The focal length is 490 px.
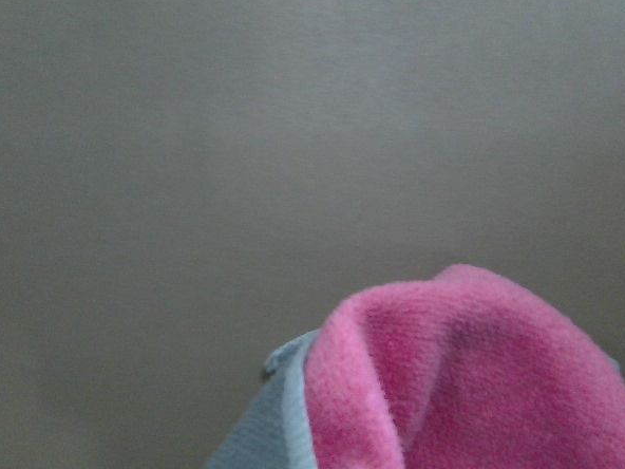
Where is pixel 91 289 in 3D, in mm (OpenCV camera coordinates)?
(-82, 21, 183)

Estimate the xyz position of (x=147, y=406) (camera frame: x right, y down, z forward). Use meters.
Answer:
(-0.061, 0.063, 0.181)

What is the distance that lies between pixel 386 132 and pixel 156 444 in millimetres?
148

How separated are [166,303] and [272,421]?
2.86 inches

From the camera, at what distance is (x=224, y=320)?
185 millimetres

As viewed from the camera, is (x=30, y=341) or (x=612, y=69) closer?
(x=30, y=341)

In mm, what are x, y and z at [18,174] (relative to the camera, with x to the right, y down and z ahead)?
(-110, -22, 184)

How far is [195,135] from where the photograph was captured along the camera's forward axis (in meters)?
0.19

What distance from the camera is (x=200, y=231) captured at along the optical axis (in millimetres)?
187

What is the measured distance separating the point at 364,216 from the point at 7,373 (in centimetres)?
14.4

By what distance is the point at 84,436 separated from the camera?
0.18 meters

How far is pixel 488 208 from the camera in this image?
0.20 m

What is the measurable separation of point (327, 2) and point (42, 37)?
11.3 centimetres

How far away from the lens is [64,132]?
18.7 cm

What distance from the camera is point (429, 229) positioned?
195 mm

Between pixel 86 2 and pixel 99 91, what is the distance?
0.04 metres

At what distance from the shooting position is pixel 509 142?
201mm

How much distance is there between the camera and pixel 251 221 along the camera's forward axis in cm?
18.9

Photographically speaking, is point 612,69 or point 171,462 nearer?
point 171,462

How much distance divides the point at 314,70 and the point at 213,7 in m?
0.05
